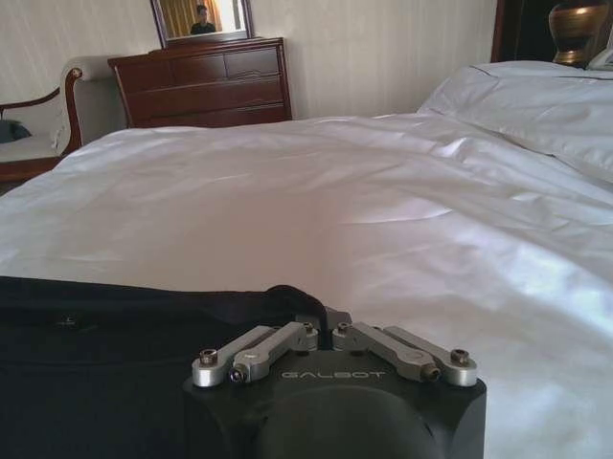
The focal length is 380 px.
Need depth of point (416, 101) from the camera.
Approx. 303 centimeters

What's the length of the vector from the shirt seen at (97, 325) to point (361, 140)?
Approx. 75 centimeters

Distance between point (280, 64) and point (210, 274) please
Approx. 237 centimeters

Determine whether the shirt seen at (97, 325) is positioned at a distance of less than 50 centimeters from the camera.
Yes

